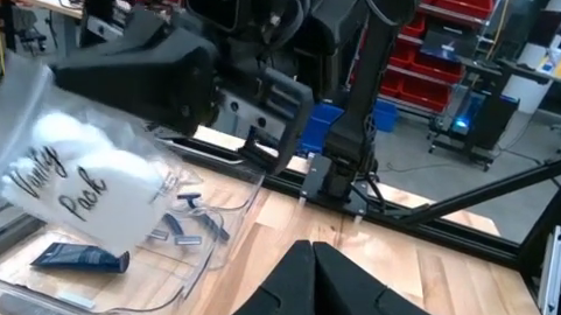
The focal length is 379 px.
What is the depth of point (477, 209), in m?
2.882
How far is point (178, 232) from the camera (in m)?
0.535
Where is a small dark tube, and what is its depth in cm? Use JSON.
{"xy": [81, 259], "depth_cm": 43.4}
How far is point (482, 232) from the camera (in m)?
0.724
